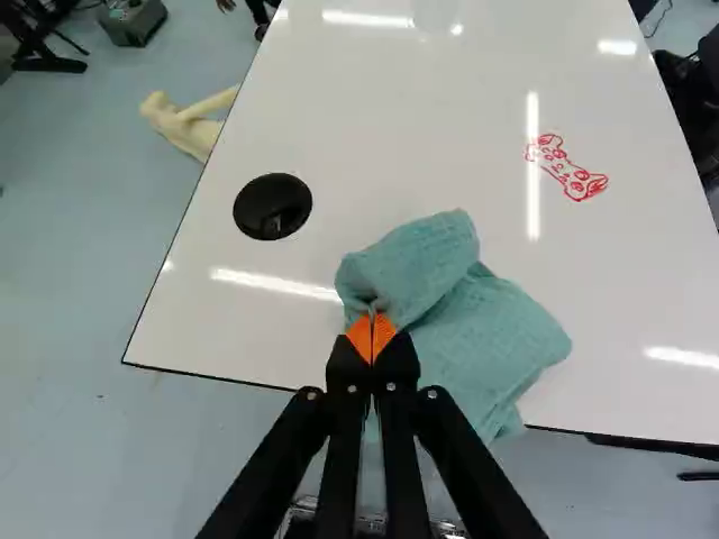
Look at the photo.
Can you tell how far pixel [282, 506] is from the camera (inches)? approximately 4 in
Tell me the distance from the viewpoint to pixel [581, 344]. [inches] approximately 10 in
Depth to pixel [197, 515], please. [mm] approximately 794 mm
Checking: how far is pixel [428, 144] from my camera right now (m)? approximately 0.33 m
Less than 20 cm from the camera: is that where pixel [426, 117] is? no
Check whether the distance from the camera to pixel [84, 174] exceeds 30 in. yes
